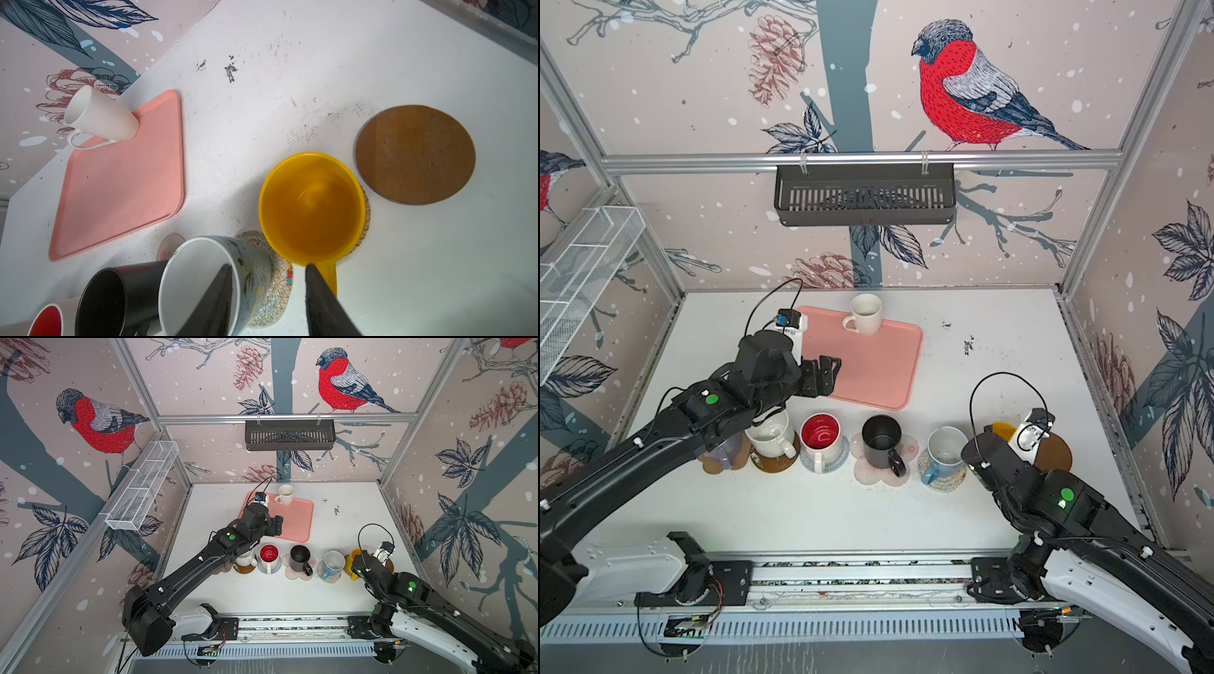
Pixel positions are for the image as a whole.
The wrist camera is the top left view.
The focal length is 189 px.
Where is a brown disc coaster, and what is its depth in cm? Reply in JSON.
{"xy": [416, 154], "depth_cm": 20.7}
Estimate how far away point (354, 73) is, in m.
0.274
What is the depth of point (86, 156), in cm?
49.5
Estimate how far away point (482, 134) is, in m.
0.198
